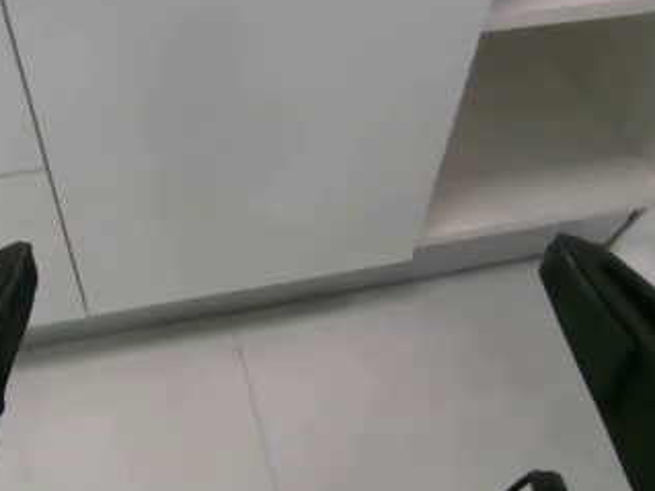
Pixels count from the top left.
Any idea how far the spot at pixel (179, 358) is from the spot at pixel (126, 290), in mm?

About 142 mm.

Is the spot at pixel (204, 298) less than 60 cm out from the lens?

no

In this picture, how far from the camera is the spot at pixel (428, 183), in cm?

Its depth is about 71.6 cm.

